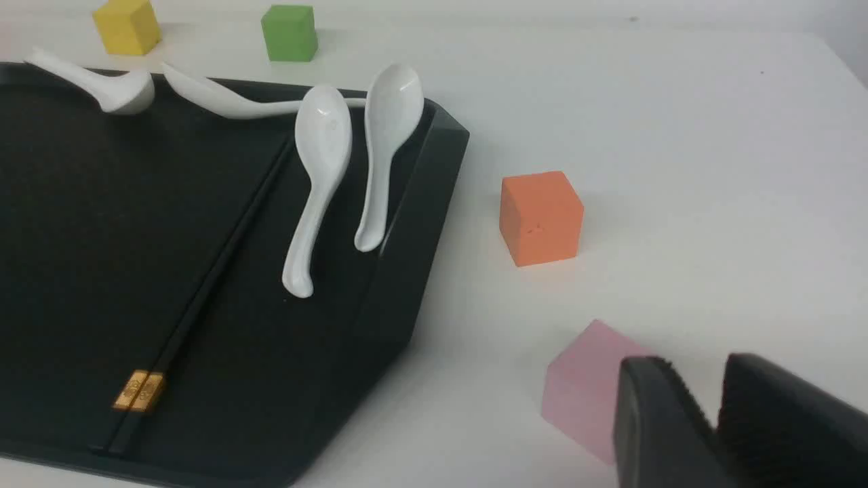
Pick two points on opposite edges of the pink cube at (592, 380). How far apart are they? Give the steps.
Actual size: about 4.8 cm
Edge pixels: (572, 438), (612, 328)
Apparent size = sqrt((612 - 572)^2 + (438 - 328)^2) = 117 px
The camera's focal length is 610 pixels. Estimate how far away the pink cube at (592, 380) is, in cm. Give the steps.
Distance = focal length * actual size / apparent size = 610 * 4.8 / 117 = 25.0 cm
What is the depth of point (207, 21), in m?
0.580
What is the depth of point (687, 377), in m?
0.271
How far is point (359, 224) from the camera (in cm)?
34.7
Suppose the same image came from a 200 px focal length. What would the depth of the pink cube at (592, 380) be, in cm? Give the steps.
Distance = focal length * actual size / apparent size = 200 * 4.8 / 117 = 8.2 cm
